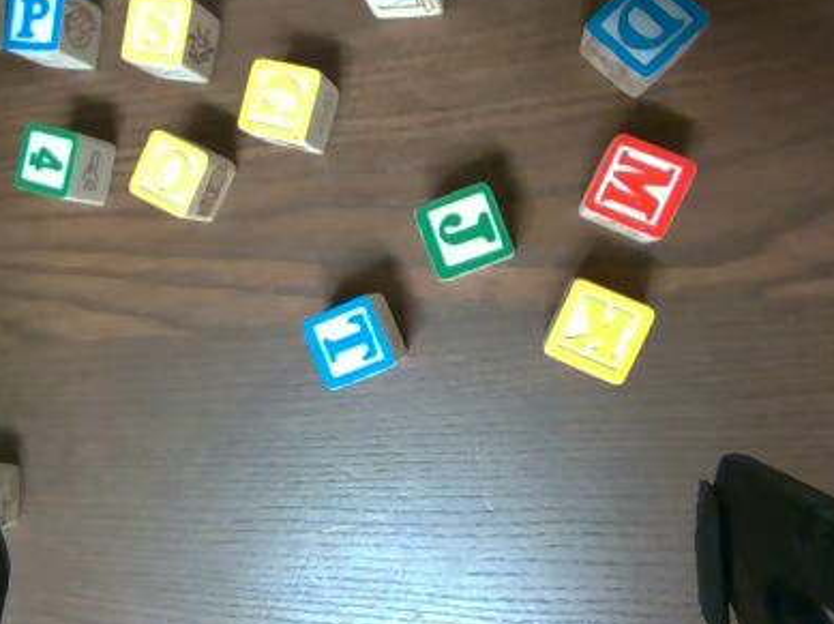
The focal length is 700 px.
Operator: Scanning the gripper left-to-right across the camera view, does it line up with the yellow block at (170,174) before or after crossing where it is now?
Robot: before
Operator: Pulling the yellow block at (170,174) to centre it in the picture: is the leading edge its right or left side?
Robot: right
